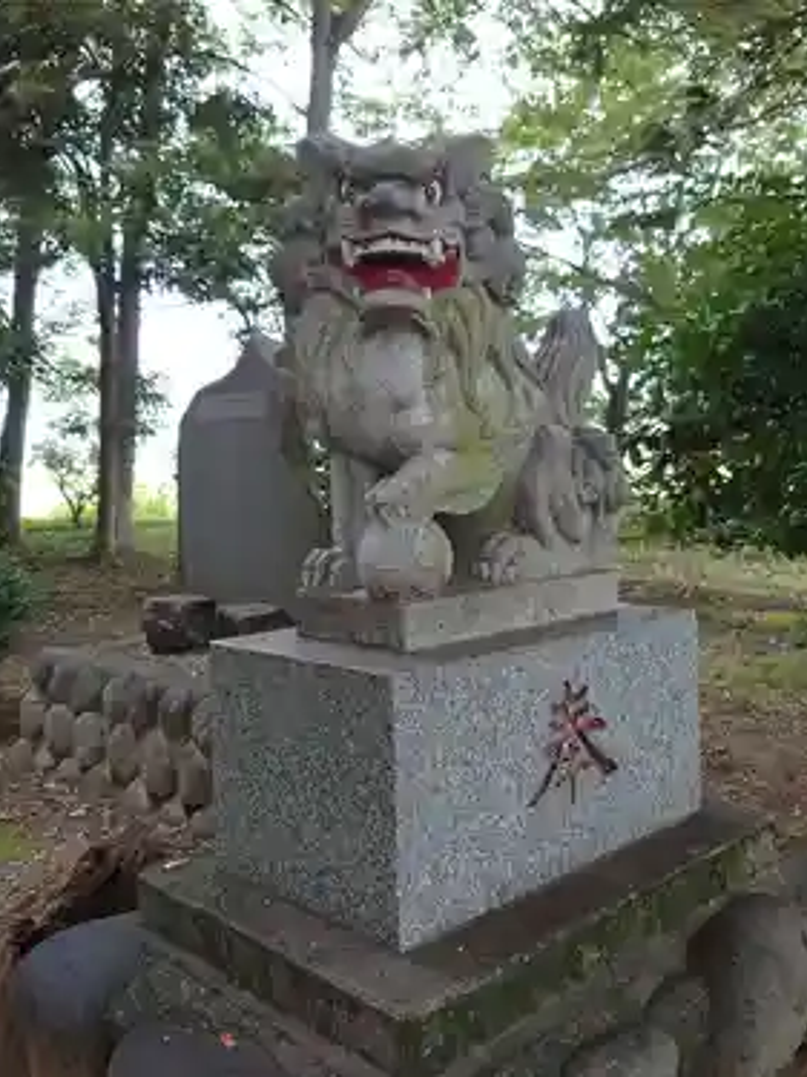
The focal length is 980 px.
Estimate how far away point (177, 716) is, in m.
3.78
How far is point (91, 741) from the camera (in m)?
4.18
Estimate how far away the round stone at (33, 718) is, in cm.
447.7
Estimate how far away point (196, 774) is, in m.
3.64
